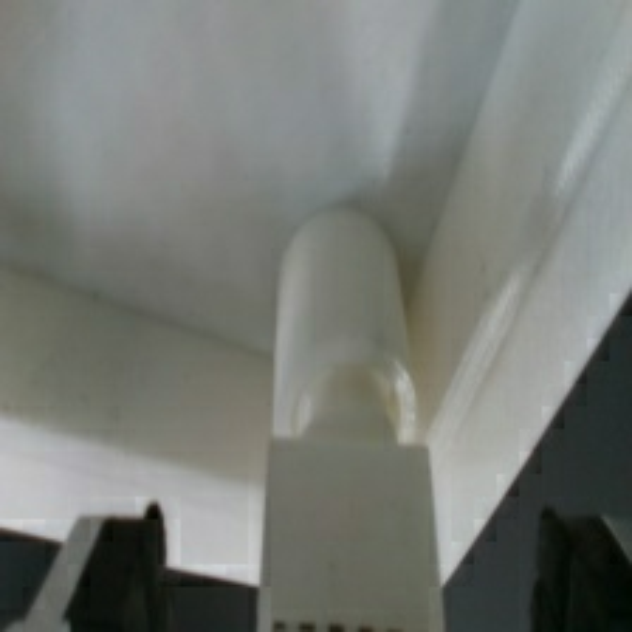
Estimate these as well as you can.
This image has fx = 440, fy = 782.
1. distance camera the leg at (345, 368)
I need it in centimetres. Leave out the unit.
9.2
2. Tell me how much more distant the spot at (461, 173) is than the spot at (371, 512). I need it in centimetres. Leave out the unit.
2.4
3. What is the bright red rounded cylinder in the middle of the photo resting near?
The cylinder is white, not red; it's near a white corner.
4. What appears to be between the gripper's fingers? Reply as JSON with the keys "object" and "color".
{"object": "square-sided block", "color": "white"}
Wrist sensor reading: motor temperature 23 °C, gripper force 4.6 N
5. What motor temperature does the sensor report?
23 °C
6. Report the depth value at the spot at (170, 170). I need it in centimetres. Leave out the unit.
10.4
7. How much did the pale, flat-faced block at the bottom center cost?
I can't tell its price from a photo.
